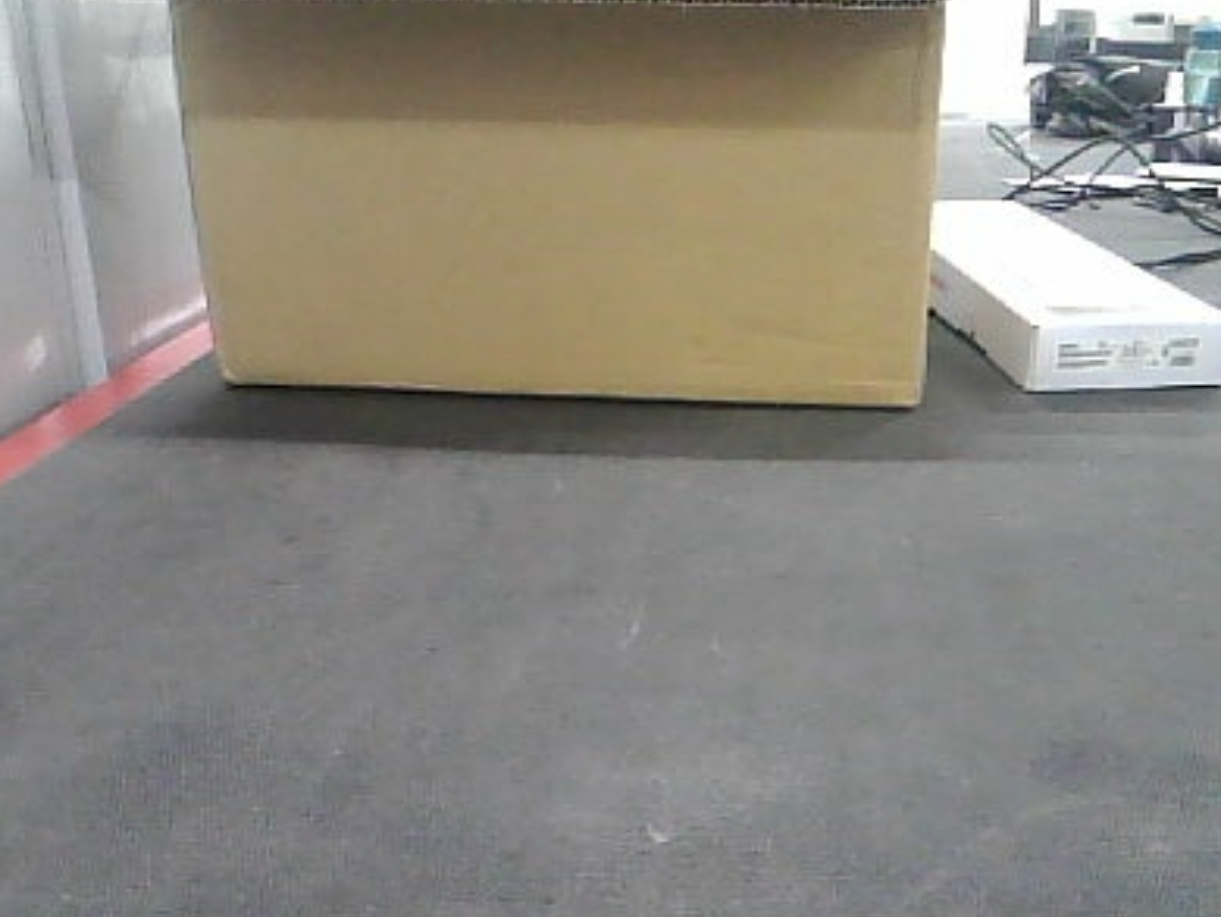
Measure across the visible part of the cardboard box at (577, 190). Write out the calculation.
True size ≈ 45.2 cm
Opposite edges: (195, 190), (931, 190)
Size in the image = 931 - 195 = 736 px
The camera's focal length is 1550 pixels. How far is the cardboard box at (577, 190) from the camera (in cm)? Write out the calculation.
Distance from the camera = focal length × true size / size in the image = 1550 × 45.2 / 736 = 95.2 cm
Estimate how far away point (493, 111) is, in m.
0.930
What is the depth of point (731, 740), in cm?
55.7
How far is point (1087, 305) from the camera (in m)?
1.078
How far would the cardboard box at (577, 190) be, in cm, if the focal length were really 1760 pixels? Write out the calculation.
Distance from the camera = focal length × true size / size in the image = 1760 × 45.2 / 736 = 108.1 cm
